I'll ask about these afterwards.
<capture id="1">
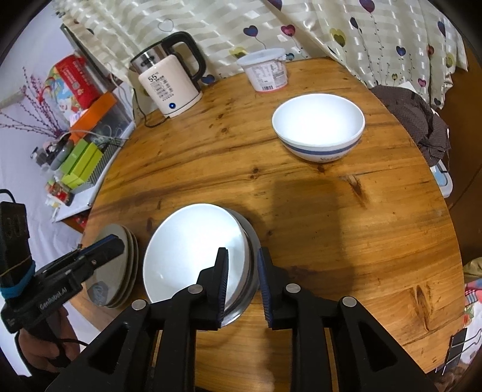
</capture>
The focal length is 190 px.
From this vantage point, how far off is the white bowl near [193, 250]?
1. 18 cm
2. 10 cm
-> 1
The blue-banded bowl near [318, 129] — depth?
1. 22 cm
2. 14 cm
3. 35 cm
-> 1
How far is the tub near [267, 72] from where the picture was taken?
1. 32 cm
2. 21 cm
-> 1
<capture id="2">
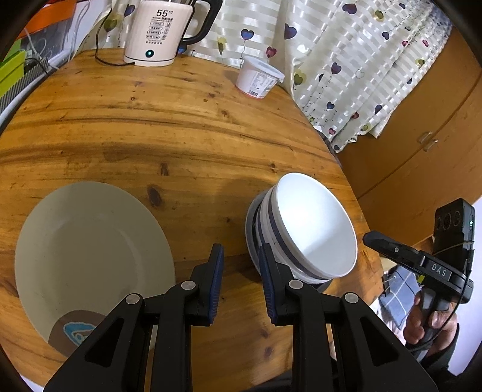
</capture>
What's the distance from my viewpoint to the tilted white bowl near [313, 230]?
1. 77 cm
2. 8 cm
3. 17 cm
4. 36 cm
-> 3
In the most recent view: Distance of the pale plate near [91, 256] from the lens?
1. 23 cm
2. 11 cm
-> 2
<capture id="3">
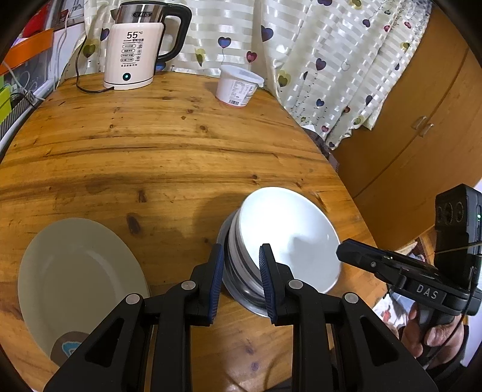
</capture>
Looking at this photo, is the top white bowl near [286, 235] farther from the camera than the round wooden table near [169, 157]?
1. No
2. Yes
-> 1
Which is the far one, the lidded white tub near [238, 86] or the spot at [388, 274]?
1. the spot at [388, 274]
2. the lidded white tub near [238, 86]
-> 2
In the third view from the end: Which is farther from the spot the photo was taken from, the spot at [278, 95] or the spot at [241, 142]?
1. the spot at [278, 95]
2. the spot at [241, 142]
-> 1
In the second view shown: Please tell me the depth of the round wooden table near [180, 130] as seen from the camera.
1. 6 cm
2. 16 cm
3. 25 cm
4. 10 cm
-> 3
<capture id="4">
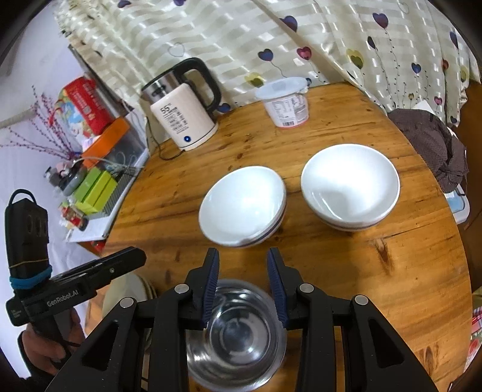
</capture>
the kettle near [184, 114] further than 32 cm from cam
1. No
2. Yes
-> 2
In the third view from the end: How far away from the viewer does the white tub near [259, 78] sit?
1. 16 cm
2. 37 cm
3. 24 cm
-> 2
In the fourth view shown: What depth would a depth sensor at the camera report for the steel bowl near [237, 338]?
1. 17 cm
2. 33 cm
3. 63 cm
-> 1
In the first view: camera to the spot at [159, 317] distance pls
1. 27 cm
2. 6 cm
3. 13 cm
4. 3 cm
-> 2
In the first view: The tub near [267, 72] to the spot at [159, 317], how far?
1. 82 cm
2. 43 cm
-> 2
